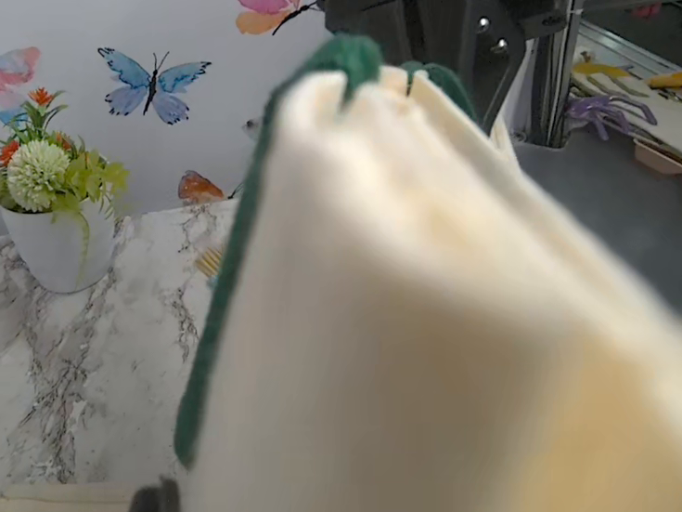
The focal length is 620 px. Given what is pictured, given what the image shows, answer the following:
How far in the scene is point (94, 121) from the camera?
29.55 inches

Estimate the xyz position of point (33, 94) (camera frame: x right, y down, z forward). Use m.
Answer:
(-0.383, -0.187, 0.705)

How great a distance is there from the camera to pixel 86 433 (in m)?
0.537

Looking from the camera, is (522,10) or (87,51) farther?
(87,51)

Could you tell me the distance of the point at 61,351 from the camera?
0.603 m

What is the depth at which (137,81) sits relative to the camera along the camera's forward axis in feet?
2.430

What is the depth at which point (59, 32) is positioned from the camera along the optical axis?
0.674 meters

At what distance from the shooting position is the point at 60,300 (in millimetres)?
656

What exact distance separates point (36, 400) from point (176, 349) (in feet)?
0.460

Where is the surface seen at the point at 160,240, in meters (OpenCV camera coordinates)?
(-0.221, -0.016, 0.743)

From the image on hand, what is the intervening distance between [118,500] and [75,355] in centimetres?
17.3

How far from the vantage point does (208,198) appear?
870mm

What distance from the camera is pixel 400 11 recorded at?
0.251 m

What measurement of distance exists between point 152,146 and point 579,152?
55.7 centimetres

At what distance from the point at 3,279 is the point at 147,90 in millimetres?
283

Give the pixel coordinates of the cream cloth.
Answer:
(481,363)
